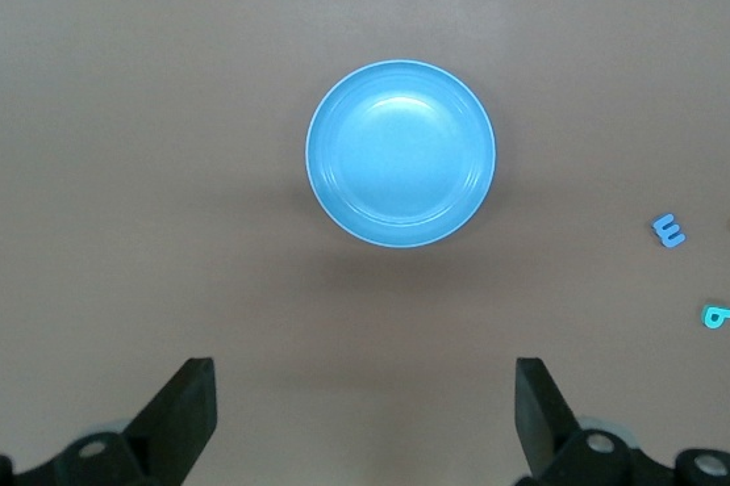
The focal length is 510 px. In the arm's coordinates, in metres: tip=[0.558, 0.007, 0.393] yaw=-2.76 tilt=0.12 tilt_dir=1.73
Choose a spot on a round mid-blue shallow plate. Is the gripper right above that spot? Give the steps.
Round mid-blue shallow plate: at (401, 151)
Spot straight below the gripper: (398, 159)
Offset right in the picture ~ 0.004 m
Offset up in the picture ~ 0.008 m
Picture right, in the arm's axes = (cos(yaw), sin(yaw)) = (cos(-2.76), sin(-2.76)) = (-0.928, -0.372)
Picture up, in the arm's axes = (-sin(yaw), cos(yaw)) = (0.372, -0.928)
Move = offset right * picture right + offset up * picture up = 0.004 * (-0.928, -0.372) + 0.008 * (0.372, -0.928) = (-0.001, -0.009) m
Target = tip + move = (0.558, 0.007) + (-0.001, -0.009) = (0.557, -0.002) m
Distance to move = sqrt((-0.001)**2 + (-0.009)**2) = 0.009 m
Lined up (within 0.02 m)? 0.009 < 0.02, so yes
